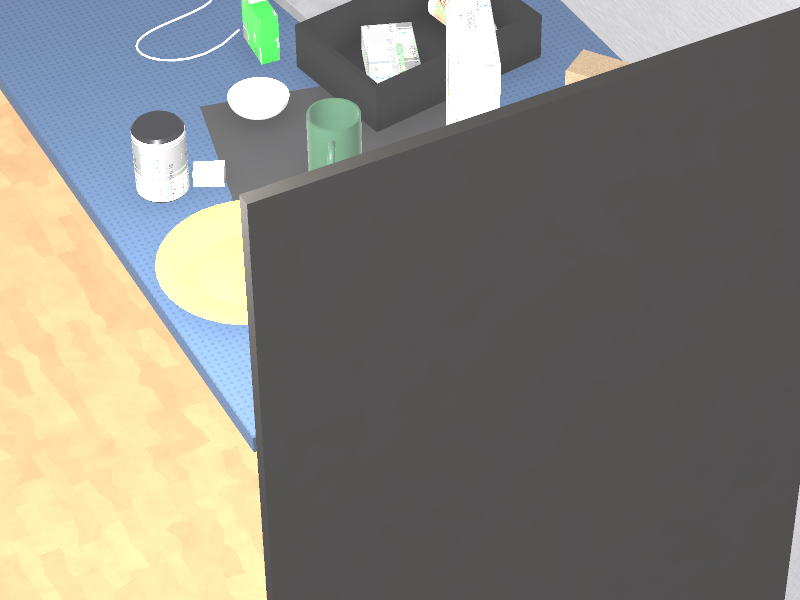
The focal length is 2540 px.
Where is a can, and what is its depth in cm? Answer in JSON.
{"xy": [160, 156], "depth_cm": 344.8}
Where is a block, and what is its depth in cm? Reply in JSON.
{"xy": [209, 174], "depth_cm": 351.6}
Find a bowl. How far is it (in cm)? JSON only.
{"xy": [258, 98], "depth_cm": 367.8}
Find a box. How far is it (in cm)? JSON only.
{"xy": [261, 29], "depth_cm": 370.8}
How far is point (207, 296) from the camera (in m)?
3.347
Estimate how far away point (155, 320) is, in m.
4.650
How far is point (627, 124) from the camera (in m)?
3.069
